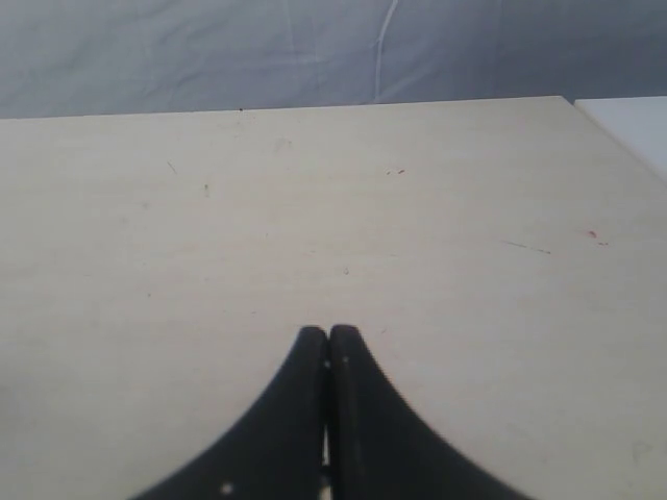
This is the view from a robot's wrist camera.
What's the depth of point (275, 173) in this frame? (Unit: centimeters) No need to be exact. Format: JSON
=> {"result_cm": 53}
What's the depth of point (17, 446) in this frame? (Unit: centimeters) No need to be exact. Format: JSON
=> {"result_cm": 29}
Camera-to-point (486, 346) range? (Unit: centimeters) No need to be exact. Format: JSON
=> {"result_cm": 34}
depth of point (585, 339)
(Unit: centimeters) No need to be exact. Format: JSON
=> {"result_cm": 35}
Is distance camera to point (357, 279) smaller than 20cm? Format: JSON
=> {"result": false}
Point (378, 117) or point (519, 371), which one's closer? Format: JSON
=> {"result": "point (519, 371)"}
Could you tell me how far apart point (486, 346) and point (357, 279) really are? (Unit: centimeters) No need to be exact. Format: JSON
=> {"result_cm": 11}
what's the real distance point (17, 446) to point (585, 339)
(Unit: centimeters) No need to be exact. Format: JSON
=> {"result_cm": 35}
